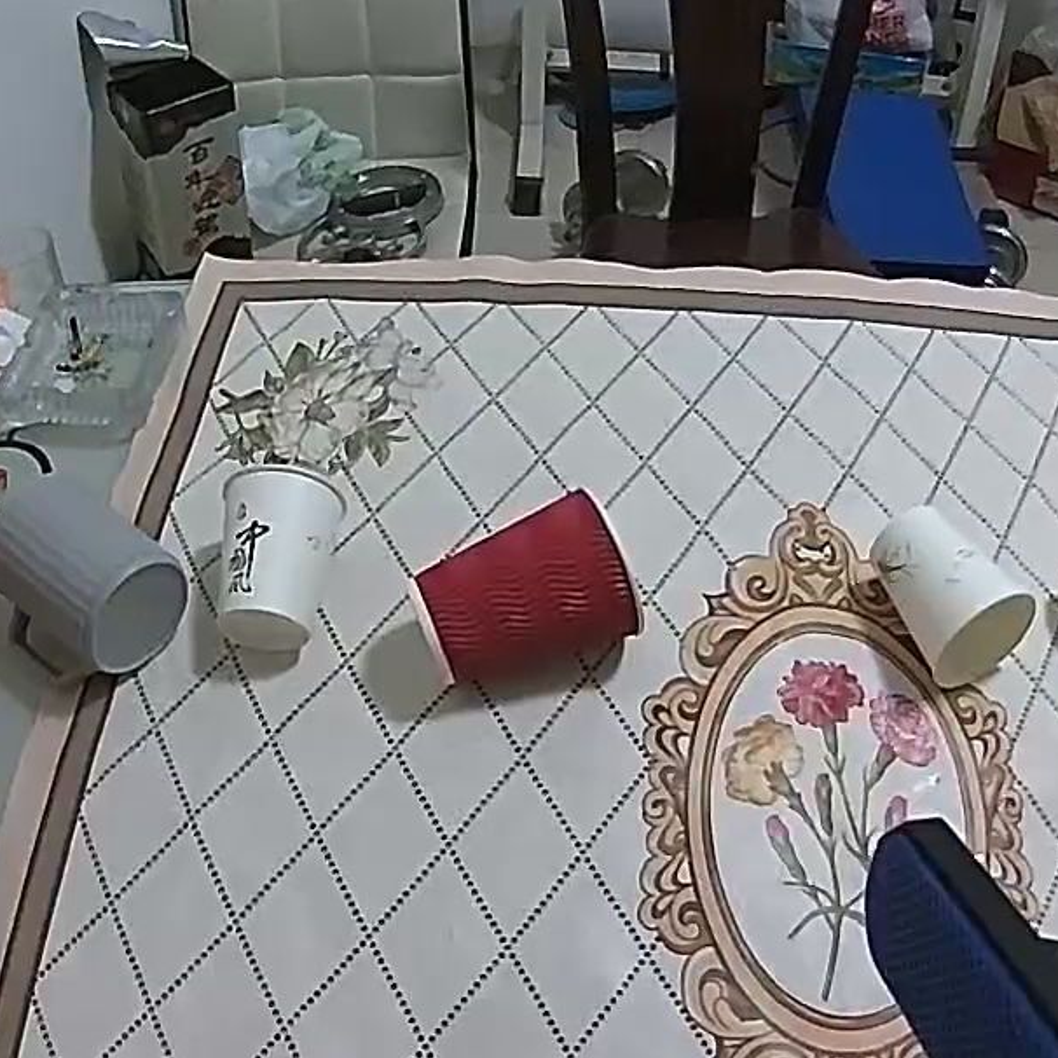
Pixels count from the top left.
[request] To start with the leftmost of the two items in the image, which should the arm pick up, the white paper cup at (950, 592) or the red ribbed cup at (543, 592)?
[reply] the red ribbed cup
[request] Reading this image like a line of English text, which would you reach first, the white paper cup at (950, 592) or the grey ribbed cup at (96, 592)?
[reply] the grey ribbed cup
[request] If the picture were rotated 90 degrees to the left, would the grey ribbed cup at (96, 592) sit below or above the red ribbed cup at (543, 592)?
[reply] below
